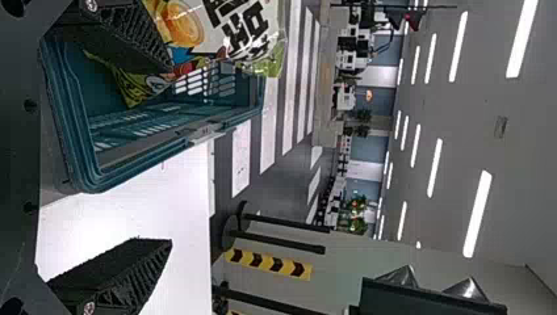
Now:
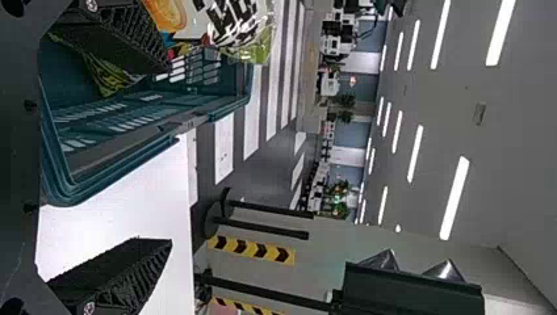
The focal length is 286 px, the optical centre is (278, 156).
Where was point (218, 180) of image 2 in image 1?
[235, 193]
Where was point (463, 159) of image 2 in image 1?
[485, 173]
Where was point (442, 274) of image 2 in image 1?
[464, 293]
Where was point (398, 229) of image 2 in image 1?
[419, 245]
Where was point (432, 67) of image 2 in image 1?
[451, 80]
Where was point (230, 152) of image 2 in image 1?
[247, 167]
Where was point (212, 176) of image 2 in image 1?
[229, 189]
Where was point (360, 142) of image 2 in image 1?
[377, 156]
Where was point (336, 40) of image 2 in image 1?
[352, 55]
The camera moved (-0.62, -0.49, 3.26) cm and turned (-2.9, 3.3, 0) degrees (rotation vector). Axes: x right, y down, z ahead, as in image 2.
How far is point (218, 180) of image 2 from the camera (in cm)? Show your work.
Same point in image 1: (235, 193)
Lens distortion: small
Corrected for the turn = (235, 193) rotated by (2.9, -3.3, 0) degrees = (218, 179)
Shift in y = 179 - 180 = -1 px, too small to triangulate
Estimated depth ≈ 265.4 cm
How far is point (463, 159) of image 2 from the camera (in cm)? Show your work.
Same point in image 1: (485, 173)
Lens distortion: small
Corrected for the turn = (485, 173) rotated by (2.9, -3.3, 0) degrees = (461, 158)
Shift in x = 461 - 463 = -2 px, too small to triangulate
Estimated depth ≈ 376.2 cm
